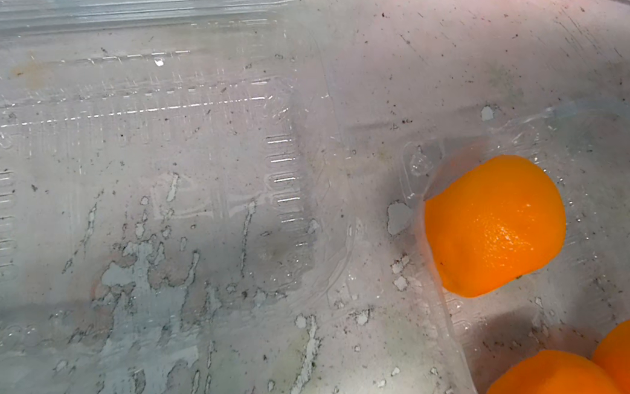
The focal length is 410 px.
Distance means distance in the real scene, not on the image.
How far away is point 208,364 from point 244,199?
8.4 centimetres

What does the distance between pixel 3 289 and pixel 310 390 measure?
0.160 metres

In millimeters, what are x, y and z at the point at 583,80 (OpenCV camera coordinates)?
(205, -83, 291)

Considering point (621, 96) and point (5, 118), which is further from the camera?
point (621, 96)

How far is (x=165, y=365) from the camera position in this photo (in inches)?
8.37

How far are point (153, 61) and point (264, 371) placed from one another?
18.4cm

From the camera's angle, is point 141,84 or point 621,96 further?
point 621,96

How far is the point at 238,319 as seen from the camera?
0.728ft

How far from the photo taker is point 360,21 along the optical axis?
0.285 m

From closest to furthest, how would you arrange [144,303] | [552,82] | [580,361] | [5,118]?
1. [580,361]
2. [144,303]
3. [5,118]
4. [552,82]

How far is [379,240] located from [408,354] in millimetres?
61

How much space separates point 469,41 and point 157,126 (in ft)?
0.723

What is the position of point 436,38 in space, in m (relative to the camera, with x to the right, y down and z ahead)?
(0.089, -0.107, 0.288)

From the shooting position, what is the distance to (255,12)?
0.913ft

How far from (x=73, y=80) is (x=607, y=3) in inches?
15.76

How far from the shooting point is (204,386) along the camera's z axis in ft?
0.693

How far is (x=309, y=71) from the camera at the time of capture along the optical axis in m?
0.270

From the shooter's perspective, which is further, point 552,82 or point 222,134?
point 552,82

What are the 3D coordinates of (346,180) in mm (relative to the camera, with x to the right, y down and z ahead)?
(20, -9, 250)

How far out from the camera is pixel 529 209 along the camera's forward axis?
18.2 cm

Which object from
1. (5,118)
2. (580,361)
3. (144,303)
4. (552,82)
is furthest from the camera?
(552,82)

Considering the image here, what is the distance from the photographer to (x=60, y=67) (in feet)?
0.834

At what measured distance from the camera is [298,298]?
0.746 ft
